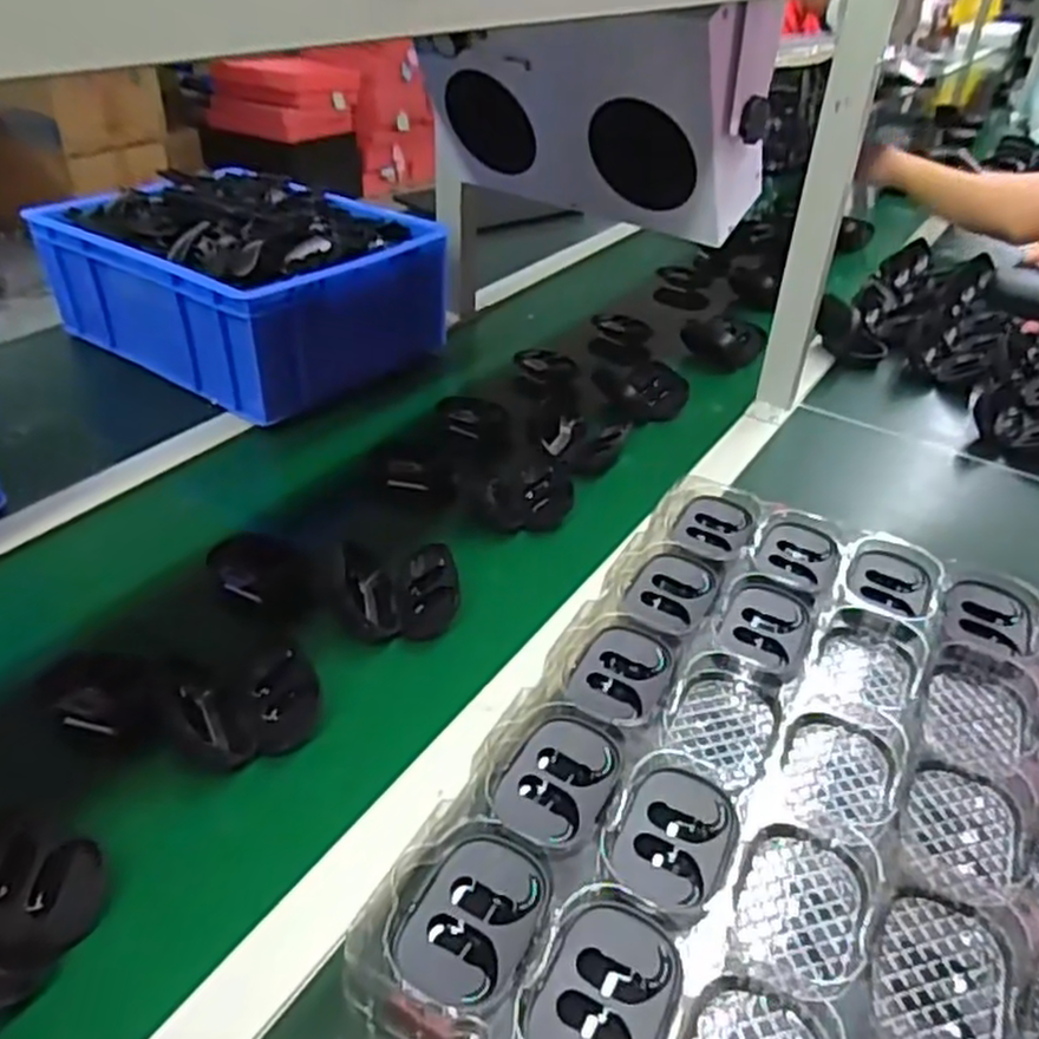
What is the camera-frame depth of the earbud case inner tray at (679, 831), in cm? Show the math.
Edge pixels: (705, 780), (643, 900)
Actual size parallel to the image plane ≈ 7.6 cm
Size in pixels = √((705 − 643)² + (900 − 780)²) = 135 px
Focal length ≈ 840 px
Depth = focal length × actual size / size in pixels = 840 × 7.6 / 135 = 47.3 cm
